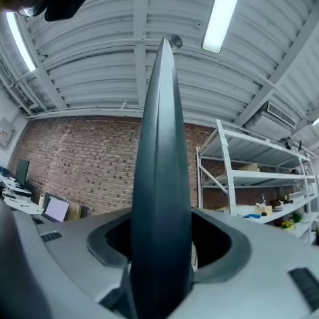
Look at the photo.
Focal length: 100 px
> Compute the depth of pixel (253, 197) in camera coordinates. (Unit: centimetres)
122.6 cm
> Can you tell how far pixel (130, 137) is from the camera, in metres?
1.544 m
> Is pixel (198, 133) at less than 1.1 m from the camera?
No
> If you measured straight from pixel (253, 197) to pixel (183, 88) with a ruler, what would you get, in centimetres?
215.8 cm
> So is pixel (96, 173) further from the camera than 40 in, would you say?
Yes
